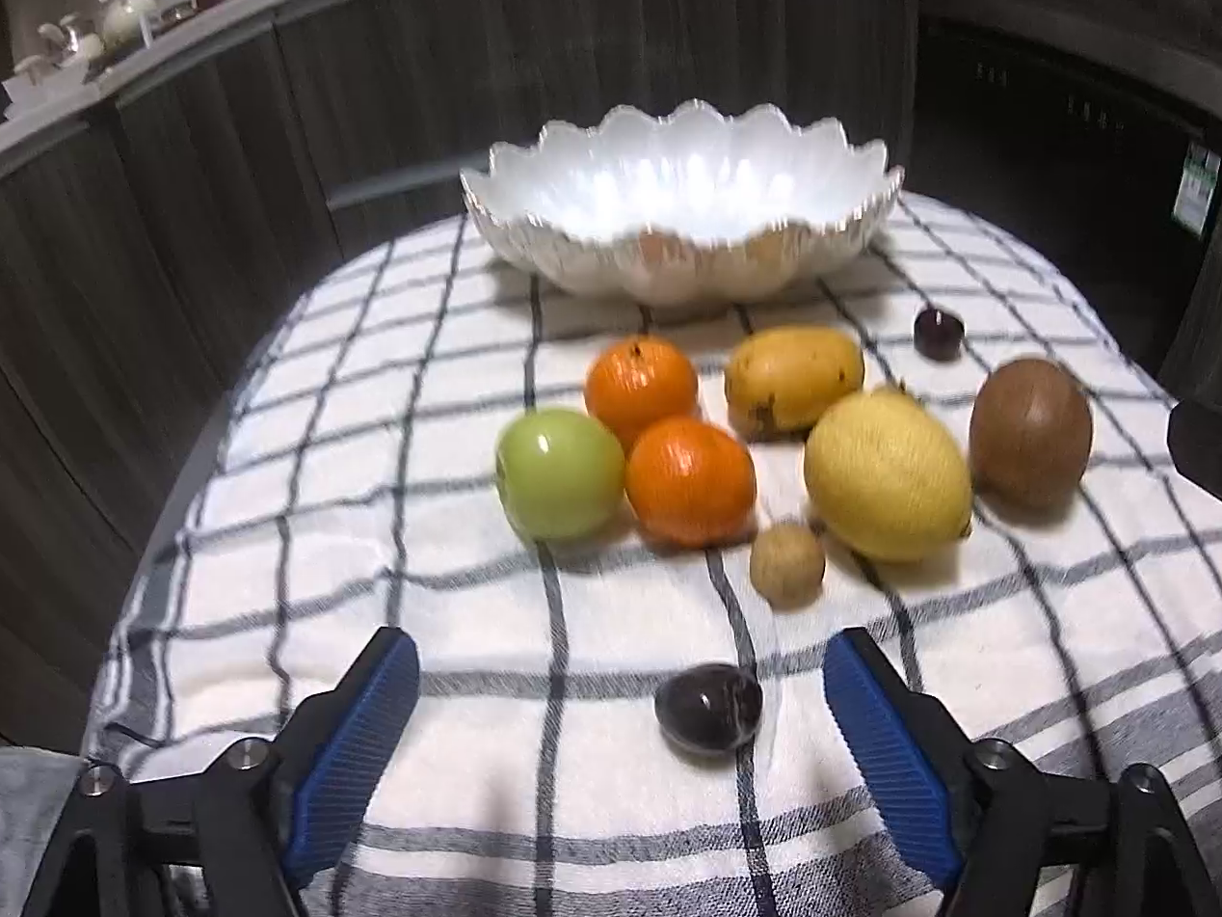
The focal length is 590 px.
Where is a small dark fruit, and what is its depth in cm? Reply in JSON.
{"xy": [710, 705], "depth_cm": 14.8}
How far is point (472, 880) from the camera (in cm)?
13.4
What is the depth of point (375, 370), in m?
0.318
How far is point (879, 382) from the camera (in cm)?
27.3
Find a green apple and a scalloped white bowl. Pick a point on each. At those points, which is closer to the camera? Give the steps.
Green apple: pixel (560, 466), depth ≈ 19.5 cm
Scalloped white bowl: pixel (694, 204), depth ≈ 43.3 cm
Depths: 19.5 < 43.3
Closer: green apple
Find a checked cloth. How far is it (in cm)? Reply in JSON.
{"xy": [549, 892], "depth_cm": 13.1}
